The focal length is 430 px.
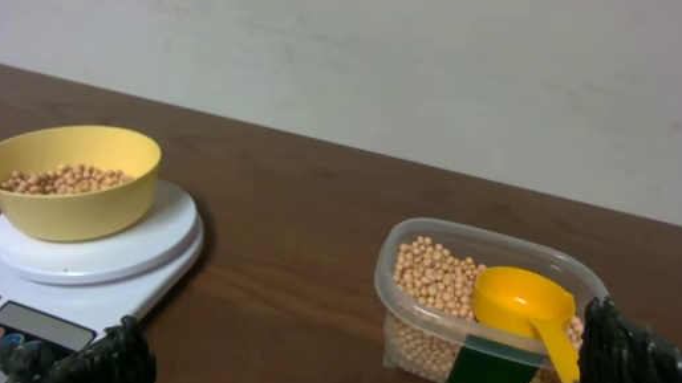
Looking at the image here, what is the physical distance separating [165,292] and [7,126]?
0.399 meters

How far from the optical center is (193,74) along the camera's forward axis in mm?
645

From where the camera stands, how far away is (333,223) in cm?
45.1

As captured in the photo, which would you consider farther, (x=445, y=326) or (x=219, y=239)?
(x=219, y=239)

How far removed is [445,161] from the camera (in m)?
0.617

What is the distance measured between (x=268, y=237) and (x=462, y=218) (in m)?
0.229

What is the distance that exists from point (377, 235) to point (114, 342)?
1.210ft

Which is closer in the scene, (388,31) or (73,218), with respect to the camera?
(73,218)

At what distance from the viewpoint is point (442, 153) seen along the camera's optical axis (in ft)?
2.010

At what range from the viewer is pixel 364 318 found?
0.338 m

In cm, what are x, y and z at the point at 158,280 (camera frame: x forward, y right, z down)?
(31.1, -13.1, 6.4)

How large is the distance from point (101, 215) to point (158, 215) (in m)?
0.059

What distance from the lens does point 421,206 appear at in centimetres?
51.2

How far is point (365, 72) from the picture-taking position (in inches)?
23.05

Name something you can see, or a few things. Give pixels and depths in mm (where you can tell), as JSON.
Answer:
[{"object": "clear tub", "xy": [415, 346]}, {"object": "yellow scoop", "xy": [526, 301], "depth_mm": 274}, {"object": "bowl", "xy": [69, 210], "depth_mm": 282}]

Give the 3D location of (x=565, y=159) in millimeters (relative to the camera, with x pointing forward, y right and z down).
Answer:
(577, 308, -44)

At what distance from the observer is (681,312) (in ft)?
1.320
